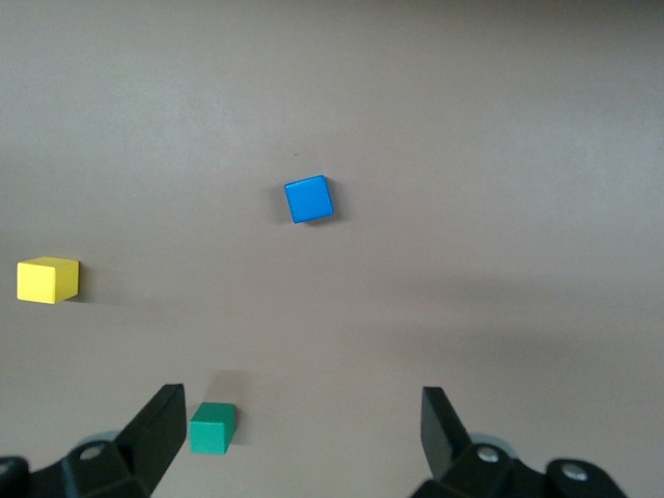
Input: Does the blue block seen at (x=308, y=198) sit sideways between the yellow block seen at (x=49, y=280) and the image's left edge?
Output: no
Input: After swapping the yellow block seen at (x=49, y=280) with the blue block seen at (x=308, y=198), is the blue block seen at (x=308, y=198) on the left or right side of the yellow block seen at (x=49, y=280), as seen by the camera?
Output: left
